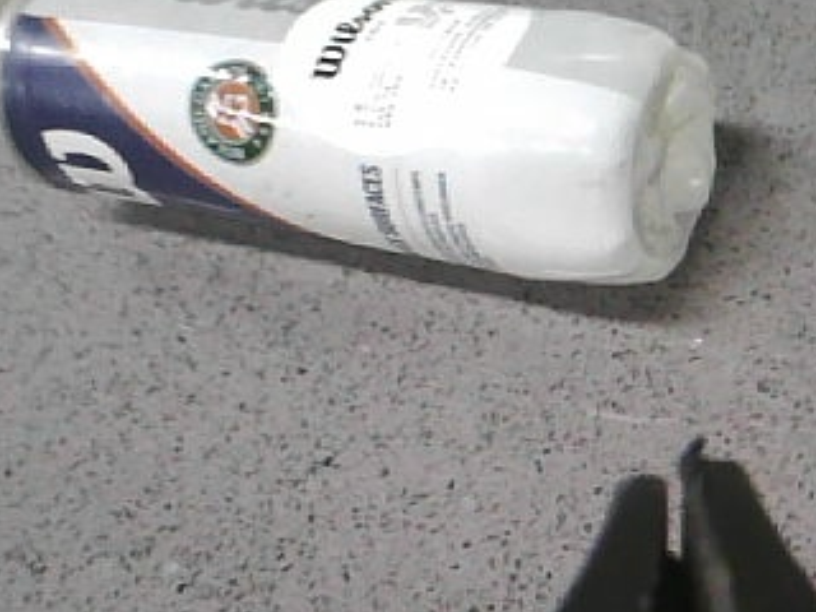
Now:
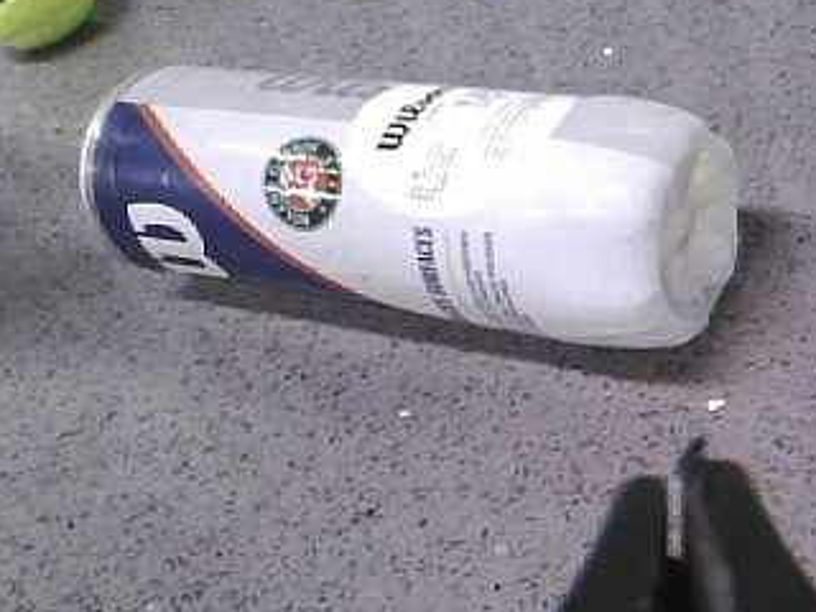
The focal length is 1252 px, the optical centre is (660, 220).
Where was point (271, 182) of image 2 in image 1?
[198, 111]
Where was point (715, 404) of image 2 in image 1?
[693, 342]
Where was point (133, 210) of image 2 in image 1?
[50, 137]
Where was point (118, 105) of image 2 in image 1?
[23, 18]
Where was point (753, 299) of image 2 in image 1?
[732, 225]
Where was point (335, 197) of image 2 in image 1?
[270, 129]
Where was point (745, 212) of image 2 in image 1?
[722, 126]
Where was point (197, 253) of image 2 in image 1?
[125, 183]
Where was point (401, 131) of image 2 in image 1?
[338, 55]
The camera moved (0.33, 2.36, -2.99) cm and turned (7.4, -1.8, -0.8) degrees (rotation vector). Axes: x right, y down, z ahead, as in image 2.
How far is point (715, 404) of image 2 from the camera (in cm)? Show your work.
Match in image 1: (693, 342)
Lens distortion: small
With the camera's turn undone = (693, 342) rotated by (-7.4, 1.8, 0.8) degrees = (731, 509)
Shift in y = 509 − 404 = 105 px
Pixels from centre = 509 − 220 = 289 px
Depth = (focal length × move down − pixels from centre × move ahead) ÷ shift = (1252 × 2.36 − 289 × (-2.99)) ÷ 105 = (2954.72 − (-864.11)) ÷ 105 = 3818.83 ÷ 105 = 36.4 cm
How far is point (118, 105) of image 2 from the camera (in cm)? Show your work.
Match in image 1: (23, 18)
Lens distortion: small
With the camera's turn undone = (23, 18) rotated by (-7.4, 1.8, 0.8) degrees = (81, 175)
Shift in y = 175 − 105 = 70 px
Pixels from centre = 175 − 220 = -45 px
Depth = (focal length × move down − pixels from centre × move ahead) ÷ shift = (1252 × 2.36 − (-45) × (-2.99)) ÷ 70 = (2954.72 − 134.55) ÷ 70 = 2820.17 ÷ 70 = 40.3 cm
